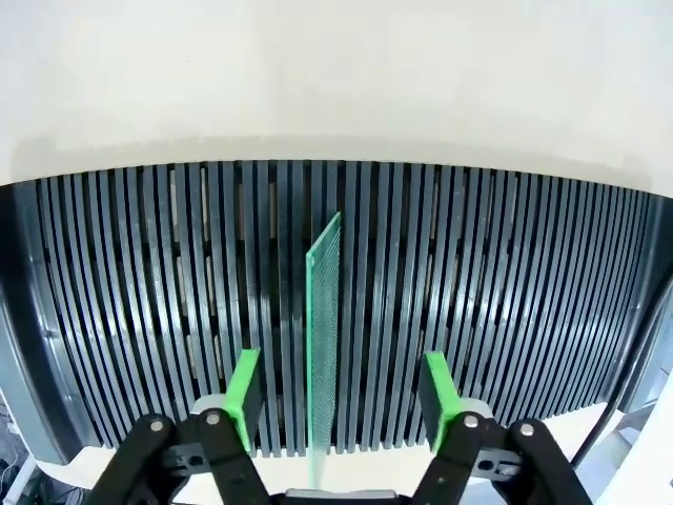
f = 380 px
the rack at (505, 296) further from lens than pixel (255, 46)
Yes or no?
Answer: yes
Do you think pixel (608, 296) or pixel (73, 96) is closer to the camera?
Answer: pixel (73, 96)
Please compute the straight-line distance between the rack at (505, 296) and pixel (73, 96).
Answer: about 27.2 cm
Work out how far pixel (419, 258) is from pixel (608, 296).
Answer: about 15.5 cm
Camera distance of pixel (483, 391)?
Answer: about 22.4 cm
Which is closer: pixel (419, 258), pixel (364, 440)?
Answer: pixel (419, 258)
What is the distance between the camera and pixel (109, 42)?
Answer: about 15.2 cm
